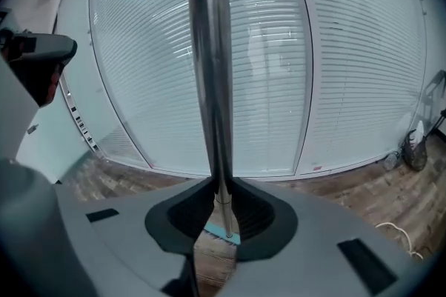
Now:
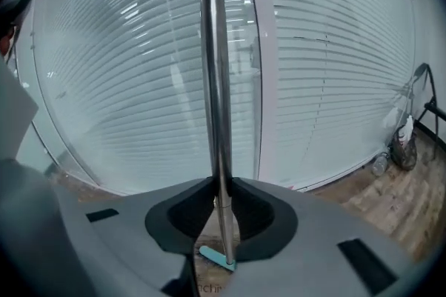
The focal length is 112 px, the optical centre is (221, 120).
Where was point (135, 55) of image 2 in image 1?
[242, 75]
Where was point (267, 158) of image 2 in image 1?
[307, 141]
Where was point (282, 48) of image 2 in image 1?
[320, 79]
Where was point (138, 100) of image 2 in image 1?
[238, 102]
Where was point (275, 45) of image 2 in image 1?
[317, 78]
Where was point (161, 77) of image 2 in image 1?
[257, 90]
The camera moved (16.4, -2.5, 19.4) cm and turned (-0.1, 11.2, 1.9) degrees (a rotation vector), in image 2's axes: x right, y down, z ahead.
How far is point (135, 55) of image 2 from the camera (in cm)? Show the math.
Match in image 1: (242, 75)
Lens distortion: too large to triangulate
Depth ≈ 17.0 cm
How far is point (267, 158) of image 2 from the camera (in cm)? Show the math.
Match in image 1: (307, 141)
Lens distortion: too large to triangulate
Depth ≈ 28.2 cm
